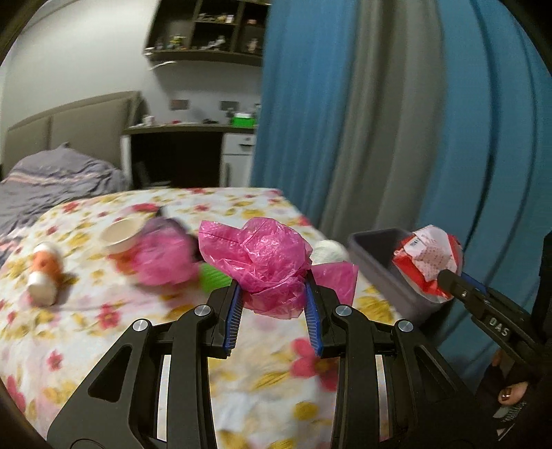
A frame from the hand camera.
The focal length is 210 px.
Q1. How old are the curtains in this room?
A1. Can't tell from the photo

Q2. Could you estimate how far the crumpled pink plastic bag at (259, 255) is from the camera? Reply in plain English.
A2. Approximately 9.9 centimetres.

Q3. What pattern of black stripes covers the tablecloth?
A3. The tablecloth isn't striped; it has a floral pattern.

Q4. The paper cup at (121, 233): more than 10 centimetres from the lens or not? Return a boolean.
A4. true

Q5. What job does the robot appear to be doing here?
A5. Clearing rubbish off a table

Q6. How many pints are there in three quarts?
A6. Six pints

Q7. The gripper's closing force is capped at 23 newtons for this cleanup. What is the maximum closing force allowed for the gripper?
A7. The maximum closing force allowed is 23 newtons.

